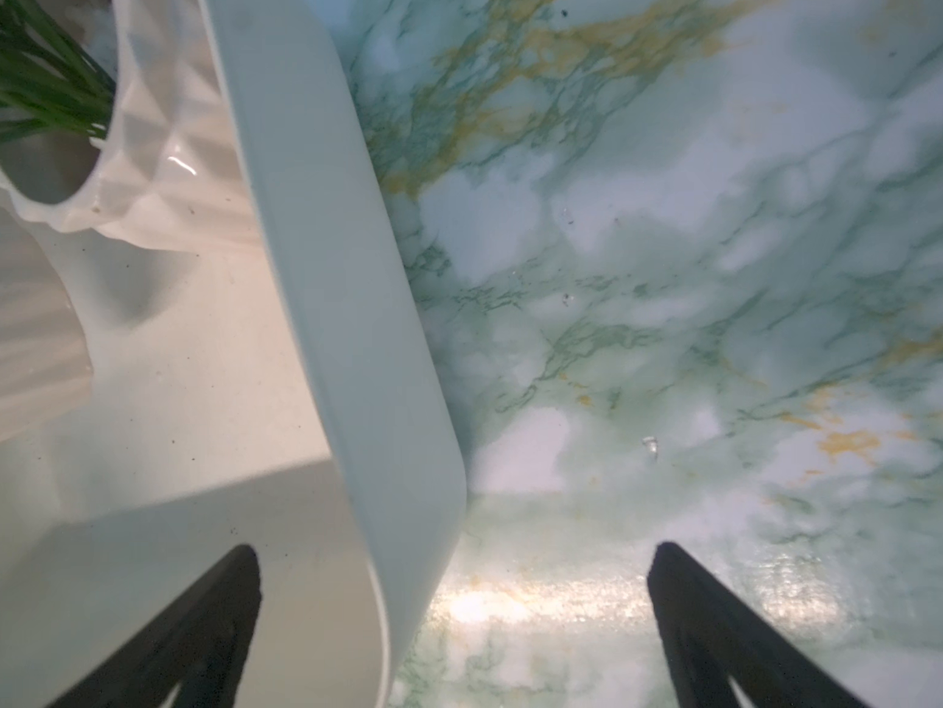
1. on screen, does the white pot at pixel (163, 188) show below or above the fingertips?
In the frame, the white pot at pixel (163, 188) is above the fingertips.
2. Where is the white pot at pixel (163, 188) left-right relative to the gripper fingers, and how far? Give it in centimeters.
Measured left/right from the fingertips, the white pot at pixel (163, 188) sits 8.4 centimeters left.
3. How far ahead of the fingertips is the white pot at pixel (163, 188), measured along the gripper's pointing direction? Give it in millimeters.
Depth-wise, along the approach, the white pot at pixel (163, 188) lies in front of the fingers by 61 millimeters.
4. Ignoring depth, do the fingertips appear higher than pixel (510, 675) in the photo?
Yes.
